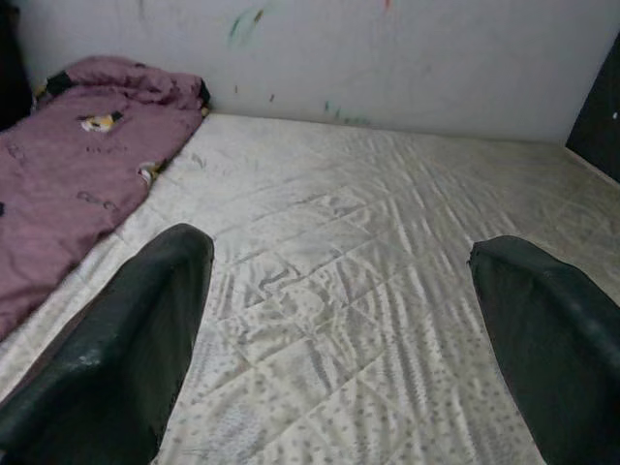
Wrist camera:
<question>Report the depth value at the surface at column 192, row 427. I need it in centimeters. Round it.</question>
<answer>Close to 45 centimeters.</answer>
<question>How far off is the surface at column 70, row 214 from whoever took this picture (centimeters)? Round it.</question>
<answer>Its depth is about 73 centimeters.</answer>
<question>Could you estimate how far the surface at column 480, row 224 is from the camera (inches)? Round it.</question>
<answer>About 35 inches from the camera.</answer>
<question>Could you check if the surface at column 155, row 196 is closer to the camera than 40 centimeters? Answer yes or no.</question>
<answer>no</answer>
